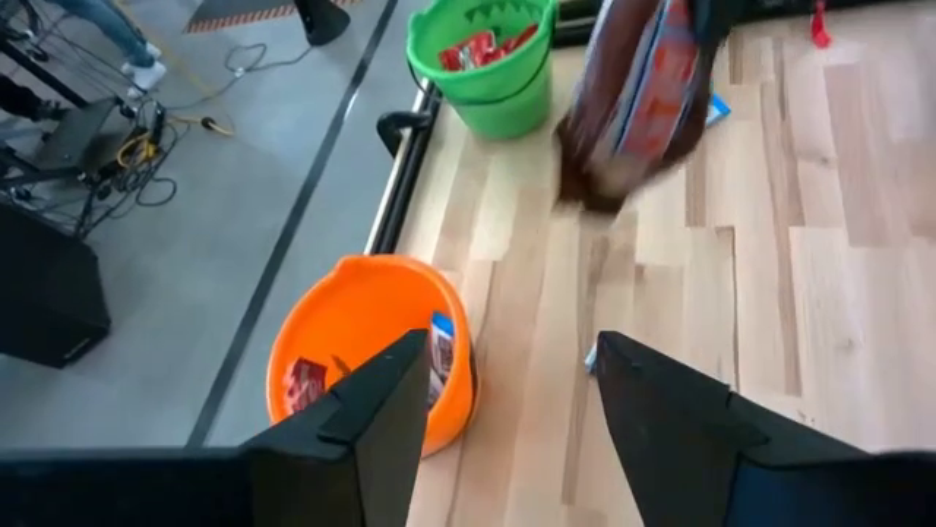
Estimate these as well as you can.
Prompt: Before approaching the red packet at (303,381), how far must I move horizontally and vertically to be lined up in m?
Response: Needs 0.154 m left and 0.171 m down to point at the red packet at (303,381).

Prompt: In order to align with the orange bucket at (378,297), should the arm translate left or right?
Response: Left, as far as I can tell.

Prompt: How much farther forward along the tool axis is the orange bucket at (378,297) than the fingertips in m?
Response: That'd be 0.298 m.

